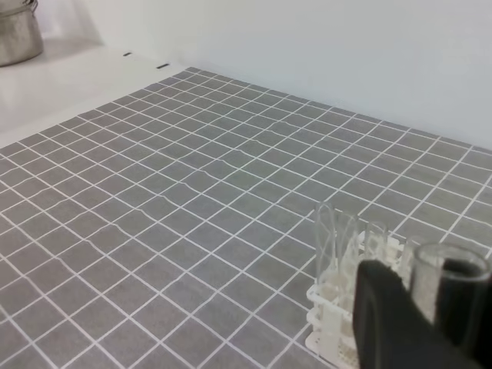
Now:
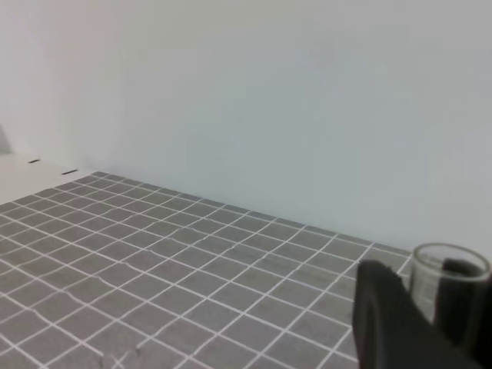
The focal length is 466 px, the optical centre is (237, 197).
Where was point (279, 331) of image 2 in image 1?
[368, 203]
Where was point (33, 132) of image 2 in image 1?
[125, 27]
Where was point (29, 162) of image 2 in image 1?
[123, 55]
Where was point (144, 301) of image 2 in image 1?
[262, 180]
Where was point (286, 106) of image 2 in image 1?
[375, 15]
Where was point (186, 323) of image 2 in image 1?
[298, 196]
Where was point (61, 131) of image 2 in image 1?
[154, 27]
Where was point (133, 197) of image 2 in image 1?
[228, 93]
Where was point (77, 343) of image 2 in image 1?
[224, 207]
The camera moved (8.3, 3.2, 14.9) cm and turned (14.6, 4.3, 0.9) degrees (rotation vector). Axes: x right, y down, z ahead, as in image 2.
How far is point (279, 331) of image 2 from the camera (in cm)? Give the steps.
Same point in image 1: (368, 203)
Lens distortion: small
With the camera's turn undone = (368, 203) rotated by (-14.6, -4.3, -0.9) degrees = (336, 322)
Disparity in x = 336 - 279 = 57 px
Pixels from centre = 336 - 237 = 99 px
Depth = (focal length · move right - pixels from centre · move ahead) / disparity = (466 · 8.3 - 99 · 14.9) / 57 = (3867.8 - 1475.1) / 57 = 2392.7 / 57 = 42.0 cm
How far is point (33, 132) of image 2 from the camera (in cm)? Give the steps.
Same point in image 1: (125, 27)
Lens distortion: small
With the camera's turn undone = (125, 27) rotated by (-14.6, -4.3, -0.9) degrees = (93, 153)
Disparity in x = 93 - 33 = 60 px
Pixels from centre = 93 - 237 = -144 px
Depth = (focal length · move right - pixels from centre · move ahead) / disparity = (466 · 8.3 - (-144) · 14.9) / 60 = (3867.8 - (-2145.6)) / 60 = 6013.4 / 60 = 100.2 cm
